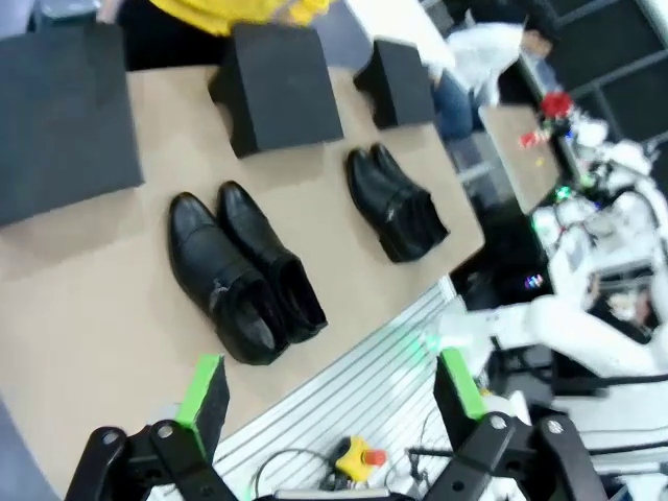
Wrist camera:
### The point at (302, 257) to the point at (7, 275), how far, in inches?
18.6 in

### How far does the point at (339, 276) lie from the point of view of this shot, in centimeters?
70.4 cm

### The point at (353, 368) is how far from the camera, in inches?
33.2 in

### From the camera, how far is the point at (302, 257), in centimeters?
66.0 cm

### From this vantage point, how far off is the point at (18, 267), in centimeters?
36.3 cm

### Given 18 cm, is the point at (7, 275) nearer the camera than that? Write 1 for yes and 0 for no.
0

